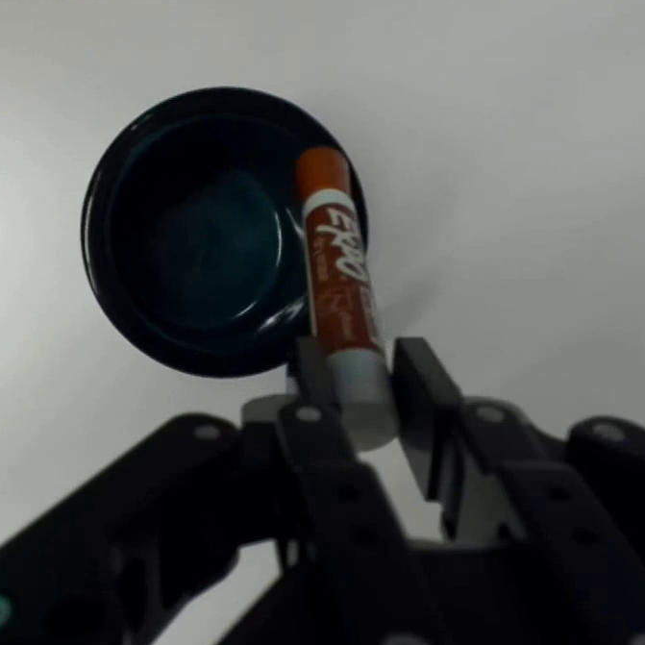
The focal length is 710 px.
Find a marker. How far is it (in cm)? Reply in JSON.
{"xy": [341, 265], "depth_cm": 19.5}
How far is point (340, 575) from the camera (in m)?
0.080
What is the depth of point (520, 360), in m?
0.376
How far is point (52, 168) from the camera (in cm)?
33.2
